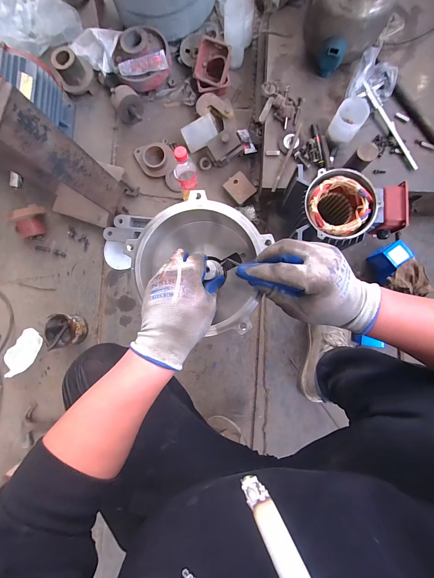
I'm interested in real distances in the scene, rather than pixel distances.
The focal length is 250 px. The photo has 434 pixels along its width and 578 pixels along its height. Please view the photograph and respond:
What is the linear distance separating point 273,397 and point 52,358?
0.739 metres

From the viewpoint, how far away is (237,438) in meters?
0.745

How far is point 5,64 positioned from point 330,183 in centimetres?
95.0

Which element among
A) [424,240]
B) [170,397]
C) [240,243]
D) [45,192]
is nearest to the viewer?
[240,243]

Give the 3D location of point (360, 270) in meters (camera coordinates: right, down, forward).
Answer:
(0.439, -0.057, 0.769)

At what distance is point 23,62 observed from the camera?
0.726 m

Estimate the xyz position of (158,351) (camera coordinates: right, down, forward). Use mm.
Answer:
(-67, 71, 288)

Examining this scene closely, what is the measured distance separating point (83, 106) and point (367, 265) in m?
1.096

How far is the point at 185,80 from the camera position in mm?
859

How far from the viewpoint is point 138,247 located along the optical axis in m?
0.373

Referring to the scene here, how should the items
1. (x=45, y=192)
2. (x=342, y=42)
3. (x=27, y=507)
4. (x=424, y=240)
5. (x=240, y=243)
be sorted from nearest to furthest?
(x=27, y=507), (x=240, y=243), (x=342, y=42), (x=424, y=240), (x=45, y=192)

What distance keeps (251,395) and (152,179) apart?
0.784m

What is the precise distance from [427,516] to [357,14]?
93.3 centimetres

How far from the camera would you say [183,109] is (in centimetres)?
86.0

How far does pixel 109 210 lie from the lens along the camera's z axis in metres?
0.811

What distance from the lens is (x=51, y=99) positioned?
0.809 metres

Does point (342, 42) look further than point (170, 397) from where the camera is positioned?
Yes

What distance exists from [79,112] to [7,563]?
1.133 meters

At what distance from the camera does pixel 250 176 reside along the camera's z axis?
0.839m

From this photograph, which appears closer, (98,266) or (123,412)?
(123,412)

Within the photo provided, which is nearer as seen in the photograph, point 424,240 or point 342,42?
point 342,42

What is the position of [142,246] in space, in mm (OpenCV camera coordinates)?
(-110, -62, 370)

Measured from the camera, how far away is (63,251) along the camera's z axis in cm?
86.4
